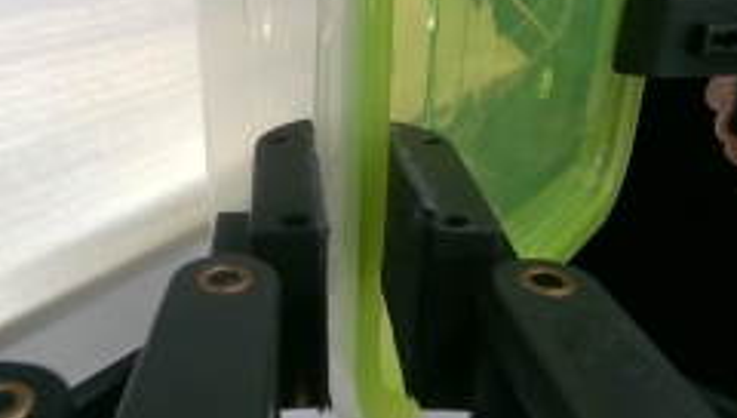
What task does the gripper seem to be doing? Gripping a plastic container or lid
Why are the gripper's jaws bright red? The gripper's jaws aren't red; they are black.
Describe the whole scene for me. Two dark gripper jaws sit on either side of an upright plastic item that is clear on one side and bright green on the other. The background is pale on the left and very dark on the right. What looks like part of a hand shows at the right edge.
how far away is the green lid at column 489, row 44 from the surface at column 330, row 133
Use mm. 103
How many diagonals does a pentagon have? A pentagon has five diagonals.
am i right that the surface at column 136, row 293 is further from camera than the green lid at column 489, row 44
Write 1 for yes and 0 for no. 1
